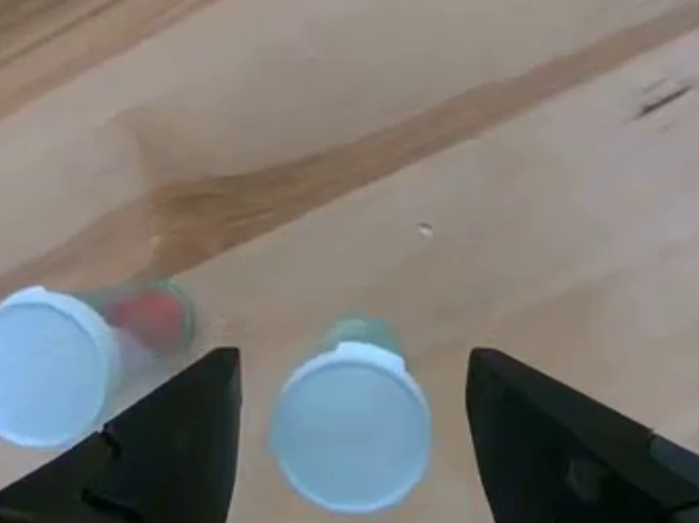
Measured sideways from the fingers, the position of the white cap located at (44, 345) is 5cm to the left.
The picture puts the white cap located at (44, 345) at a depth of 11cm.
